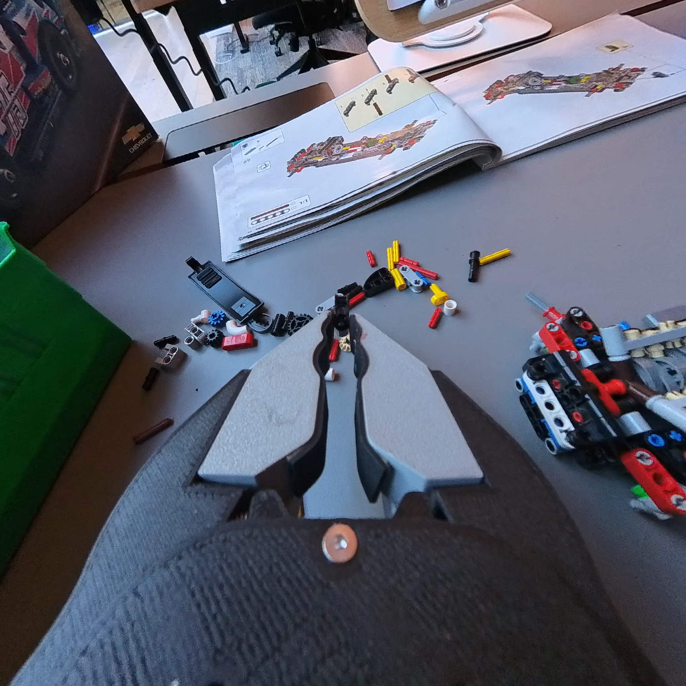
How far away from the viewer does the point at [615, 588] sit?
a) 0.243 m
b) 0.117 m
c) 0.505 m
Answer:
b) 0.117 m
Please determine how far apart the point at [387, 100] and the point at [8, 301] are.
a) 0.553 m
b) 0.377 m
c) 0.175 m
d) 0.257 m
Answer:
b) 0.377 m
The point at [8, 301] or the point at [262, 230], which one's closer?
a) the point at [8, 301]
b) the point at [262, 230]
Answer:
a) the point at [8, 301]
